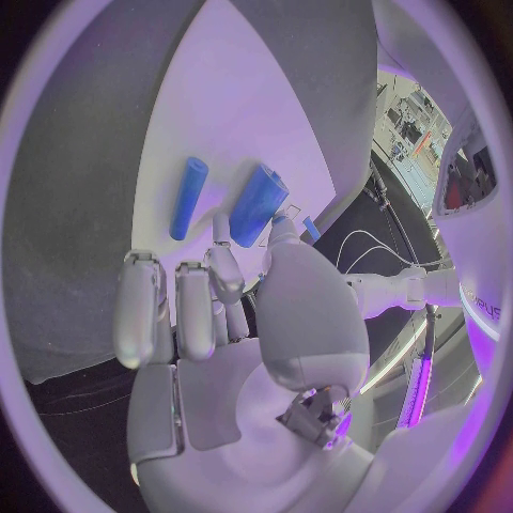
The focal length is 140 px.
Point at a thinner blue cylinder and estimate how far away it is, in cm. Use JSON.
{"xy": [188, 197], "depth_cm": 8.2}
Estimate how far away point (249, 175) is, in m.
0.120
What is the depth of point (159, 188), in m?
0.079
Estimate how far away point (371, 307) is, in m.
0.324
